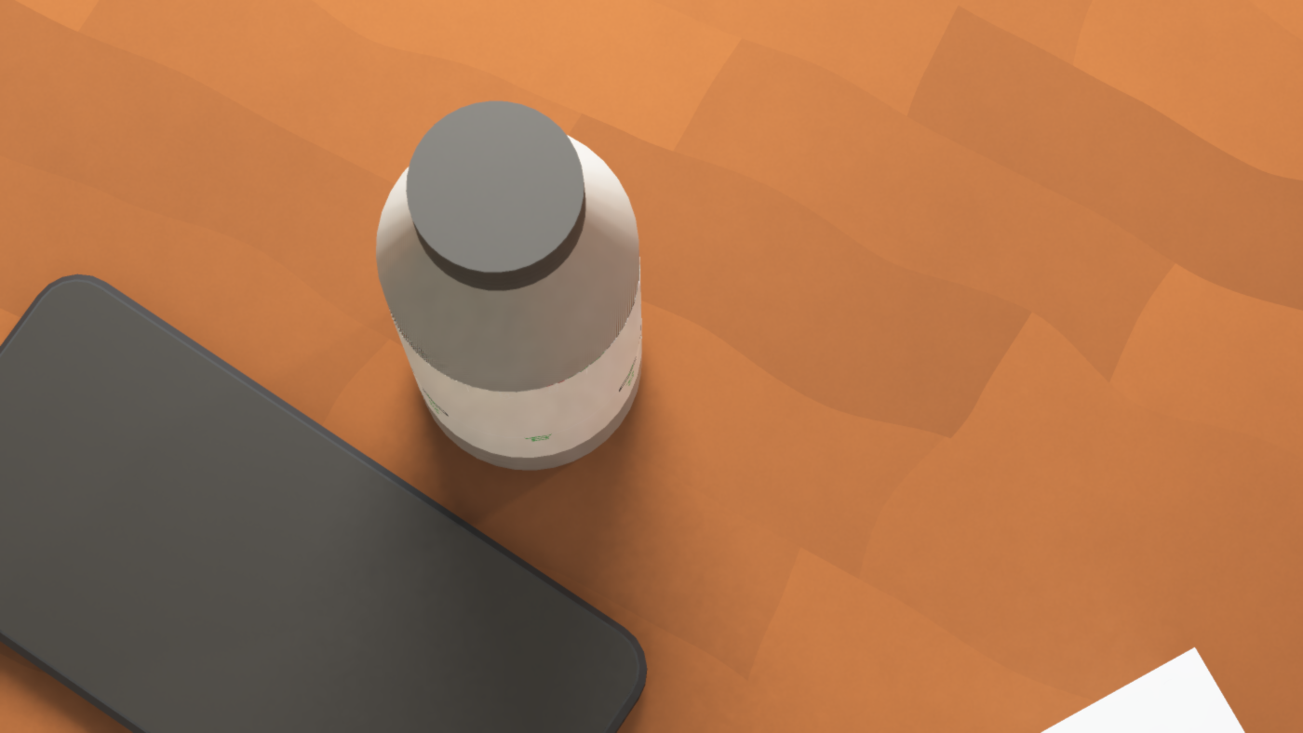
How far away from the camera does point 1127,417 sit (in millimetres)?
625

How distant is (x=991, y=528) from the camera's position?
2.035 feet

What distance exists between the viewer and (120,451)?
2.021 feet

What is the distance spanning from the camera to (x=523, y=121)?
499 millimetres

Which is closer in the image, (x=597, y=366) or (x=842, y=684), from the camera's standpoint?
(x=597, y=366)

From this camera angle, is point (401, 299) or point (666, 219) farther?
point (666, 219)

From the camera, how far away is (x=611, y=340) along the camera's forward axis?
1.785 feet

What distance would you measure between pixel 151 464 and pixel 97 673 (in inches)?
1.75

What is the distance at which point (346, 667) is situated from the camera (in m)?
0.61

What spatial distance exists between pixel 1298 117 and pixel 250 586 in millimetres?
246

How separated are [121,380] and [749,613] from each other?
0.14 metres

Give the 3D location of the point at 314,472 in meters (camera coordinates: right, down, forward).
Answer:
(-0.070, 0.022, 0.615)

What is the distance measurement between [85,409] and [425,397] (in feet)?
0.24

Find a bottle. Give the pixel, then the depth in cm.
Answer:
[515,286], 50.4 cm

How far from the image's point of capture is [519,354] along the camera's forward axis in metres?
0.53

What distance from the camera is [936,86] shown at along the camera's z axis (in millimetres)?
641

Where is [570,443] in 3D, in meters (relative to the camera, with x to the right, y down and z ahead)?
(-0.016, 0.016, 0.603)
